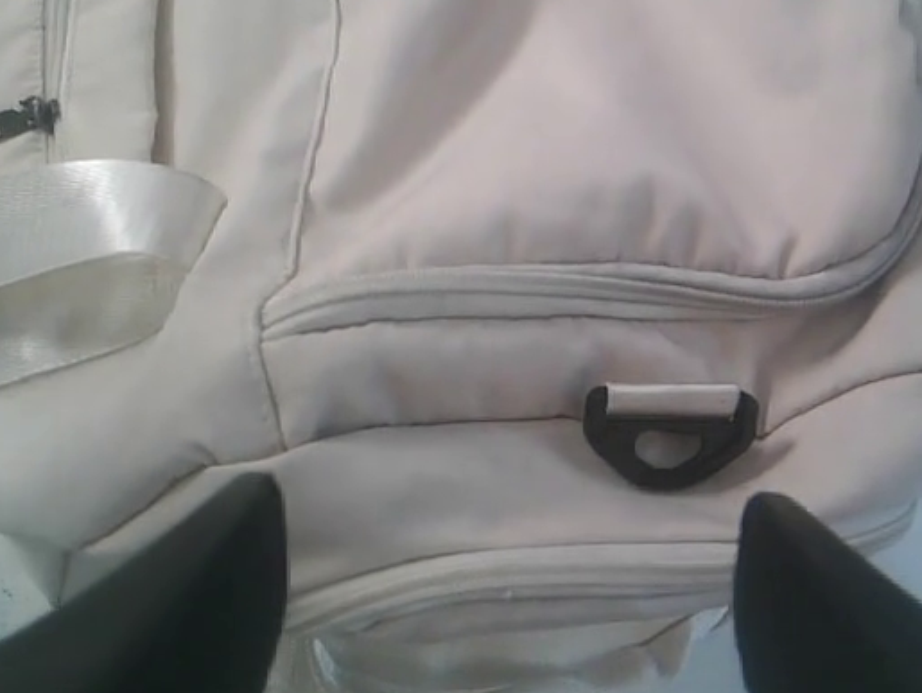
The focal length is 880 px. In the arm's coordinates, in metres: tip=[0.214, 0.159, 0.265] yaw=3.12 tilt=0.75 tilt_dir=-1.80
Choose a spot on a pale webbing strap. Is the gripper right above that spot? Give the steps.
Pale webbing strap: pixel (72, 255)
Where the gripper would land: (411, 605)
Gap right in the picture ≈ -0.113 m
Gap up in the picture ≈ 0.111 m
Picture right, in the arm's axes = (cos(yaw), sin(yaw)) = (cos(3.12), sin(3.12)) = (-1.000, 0.022)
Picture up, in the arm's axes = (-sin(yaw), cos(yaw)) = (-0.022, -1.000)
Move = gap right · picture right + gap up · picture up = -0.113 · (-1.000, 0.022) + 0.111 · (-0.022, -1.000) = (0.111, -0.113) m
Goal = tip + move = (0.214, 0.159) + (0.111, -0.113) = (0.325, 0.046) m
Length of the move = √(0.111² + (-0.113)²) = 0.158 m
Lined up (within 0.02 m)? 0.158 ≥ 0.02, so no
